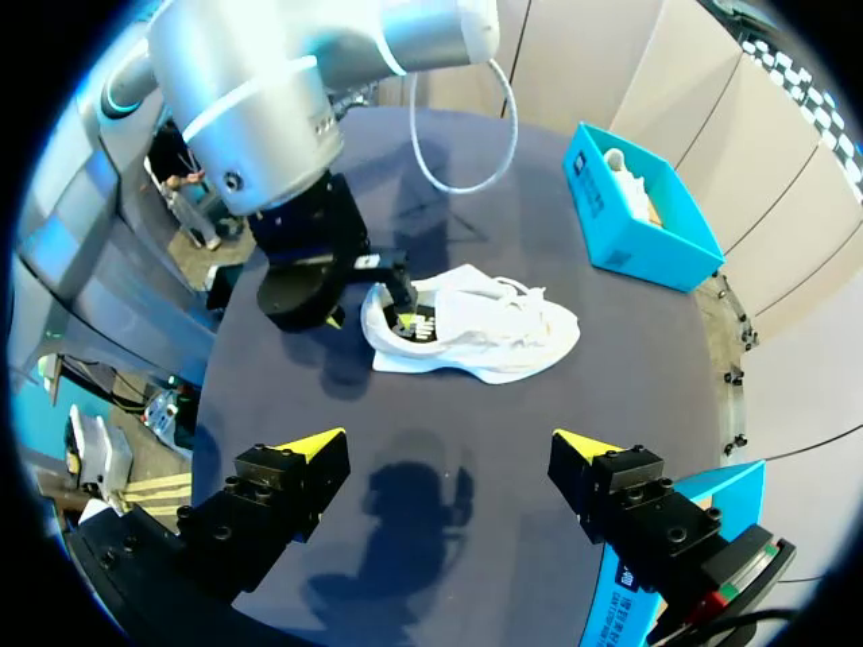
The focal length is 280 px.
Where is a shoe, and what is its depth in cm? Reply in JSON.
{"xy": [487, 326], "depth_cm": 30.0}
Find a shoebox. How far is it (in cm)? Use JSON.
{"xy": [676, 255], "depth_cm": 40.1}
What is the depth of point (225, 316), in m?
0.372
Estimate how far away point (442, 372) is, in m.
0.377
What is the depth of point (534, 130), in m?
0.701
